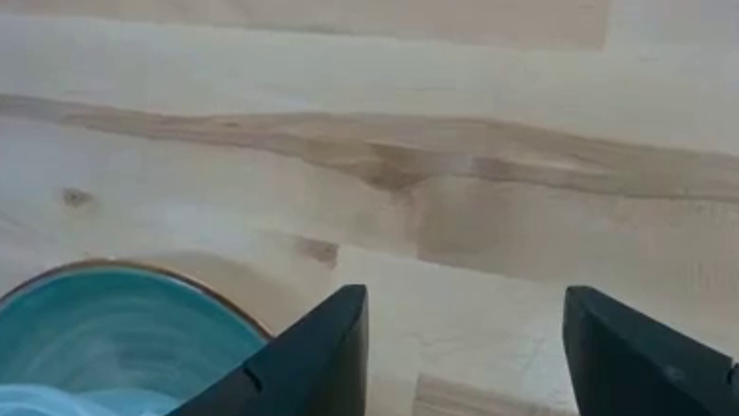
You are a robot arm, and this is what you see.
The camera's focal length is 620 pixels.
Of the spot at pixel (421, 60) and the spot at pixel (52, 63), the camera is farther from the spot at pixel (52, 63).
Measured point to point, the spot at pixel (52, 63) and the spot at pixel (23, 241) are 95 millimeters apart.
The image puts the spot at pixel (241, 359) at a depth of 267 millimeters.
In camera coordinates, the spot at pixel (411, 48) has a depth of 253 millimeters.
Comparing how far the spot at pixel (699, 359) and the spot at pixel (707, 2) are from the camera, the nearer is the spot at pixel (699, 359).
